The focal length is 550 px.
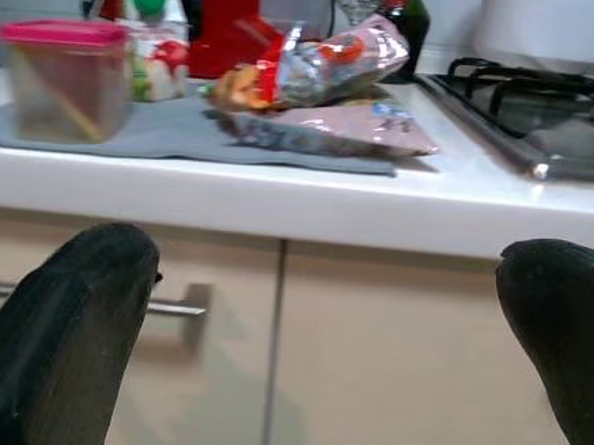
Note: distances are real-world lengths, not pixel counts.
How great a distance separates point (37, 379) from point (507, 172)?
355mm

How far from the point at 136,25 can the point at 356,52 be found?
196 mm

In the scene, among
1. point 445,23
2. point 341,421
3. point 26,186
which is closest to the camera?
point 26,186

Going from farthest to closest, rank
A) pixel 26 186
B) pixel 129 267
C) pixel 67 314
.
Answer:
pixel 26 186 > pixel 129 267 > pixel 67 314

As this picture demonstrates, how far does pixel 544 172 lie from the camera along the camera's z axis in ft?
1.17

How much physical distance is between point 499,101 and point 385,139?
224 millimetres

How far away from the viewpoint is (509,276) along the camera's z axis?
0.10 metres

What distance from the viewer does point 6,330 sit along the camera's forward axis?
65mm

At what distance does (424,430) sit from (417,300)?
0.11 meters

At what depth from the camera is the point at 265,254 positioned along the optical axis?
0.34 meters

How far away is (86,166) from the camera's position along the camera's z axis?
315 mm

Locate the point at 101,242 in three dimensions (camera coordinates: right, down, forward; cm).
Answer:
(-3.1, 0.3, 8.7)

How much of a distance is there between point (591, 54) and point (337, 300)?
0.43 meters

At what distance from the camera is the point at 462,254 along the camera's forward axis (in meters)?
0.32

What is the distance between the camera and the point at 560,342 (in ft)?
0.29

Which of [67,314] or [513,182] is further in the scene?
[513,182]

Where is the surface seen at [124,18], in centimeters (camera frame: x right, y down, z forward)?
(-14.2, -16.9, 44.6)

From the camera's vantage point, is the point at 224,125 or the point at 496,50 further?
the point at 496,50

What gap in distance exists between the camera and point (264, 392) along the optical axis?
0.39 m

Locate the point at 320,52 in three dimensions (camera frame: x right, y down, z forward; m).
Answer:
(0.016, -0.115, 0.367)

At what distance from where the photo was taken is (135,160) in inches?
12.63

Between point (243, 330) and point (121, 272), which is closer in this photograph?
point (121, 272)

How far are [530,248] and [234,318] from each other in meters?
0.29
